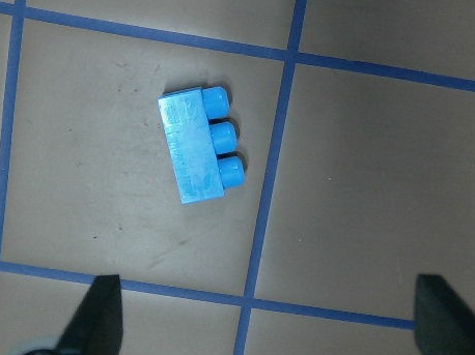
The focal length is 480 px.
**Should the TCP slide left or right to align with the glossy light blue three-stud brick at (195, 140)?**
Left

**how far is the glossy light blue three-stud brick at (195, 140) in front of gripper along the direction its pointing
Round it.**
0.25m

